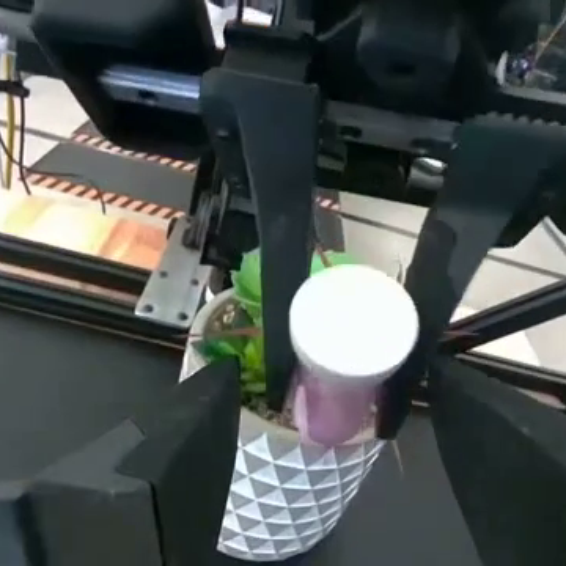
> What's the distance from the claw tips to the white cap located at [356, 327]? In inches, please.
0.6 inches.
